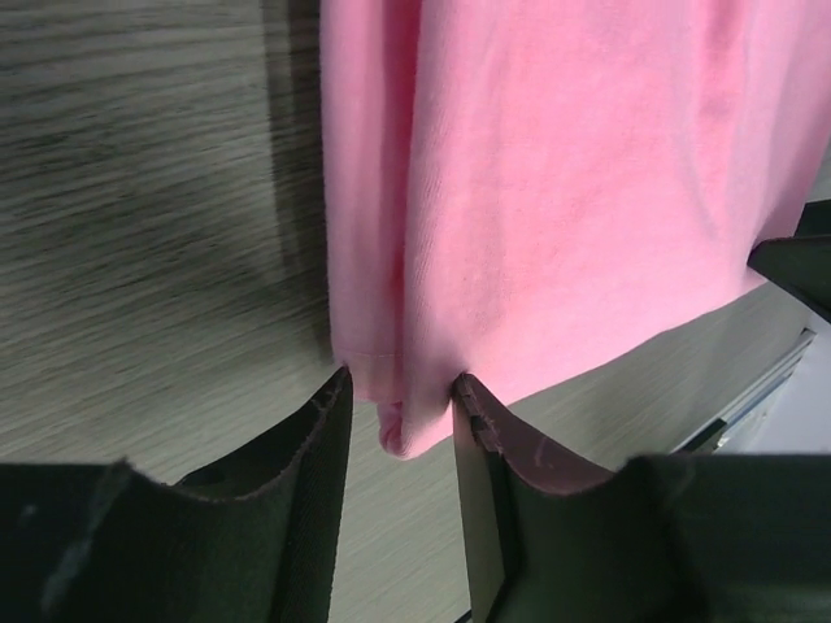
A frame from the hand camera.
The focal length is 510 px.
**Question:** Gripper needs to go left or right to reach the pink shirt near [557, 195]?
**Answer:** Right for the pink shirt near [557, 195].

**Question:** Quick check: fingertips to the pink shirt near [557, 195], along the approach axis, how far?
**Answer:** That'd be 5.2 cm.

